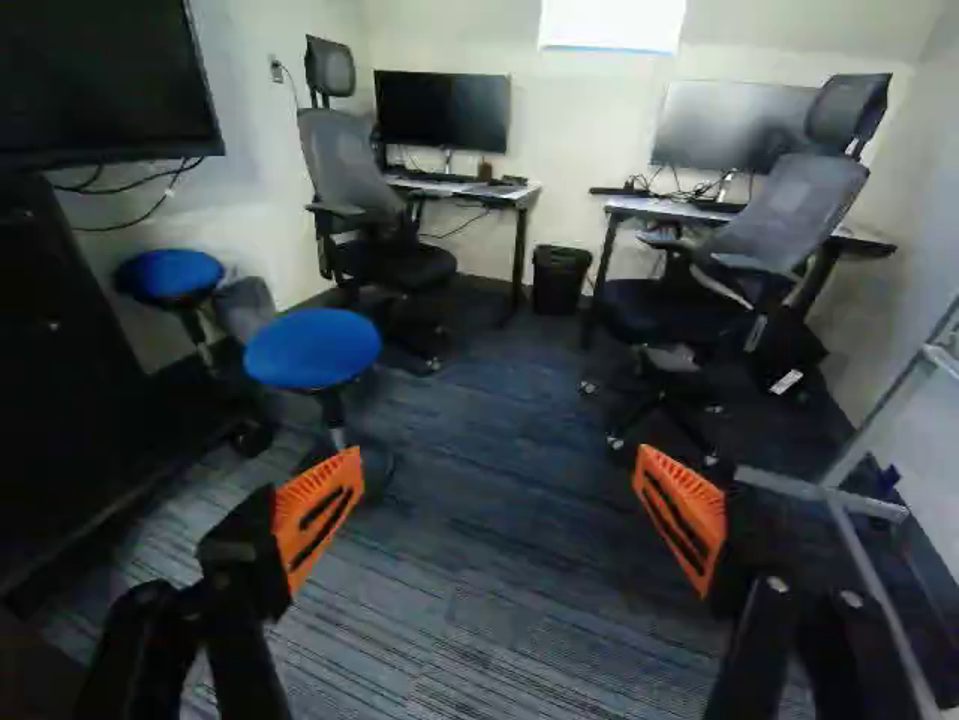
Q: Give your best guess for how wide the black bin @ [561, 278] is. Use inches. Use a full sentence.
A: The black bin @ [561, 278] measures 12.9 in across.
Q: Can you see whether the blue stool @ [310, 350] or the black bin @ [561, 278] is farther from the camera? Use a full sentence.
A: For the blue stool @ [310, 350] versus the black bin @ [561, 278], the deeper object is the black bin.
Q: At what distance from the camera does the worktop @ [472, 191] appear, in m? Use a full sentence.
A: From the viewpoint of this photo, the worktop @ [472, 191] is 1.979 m away.
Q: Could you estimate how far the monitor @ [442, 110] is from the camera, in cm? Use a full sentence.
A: Measured from the camera, the monitor @ [442, 110] is 208.0 cm away.
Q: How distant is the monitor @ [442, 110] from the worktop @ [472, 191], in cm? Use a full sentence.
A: The real-world distance between the worktop @ [472, 191] and the monitor @ [442, 110] is approximately 57.1 cm.
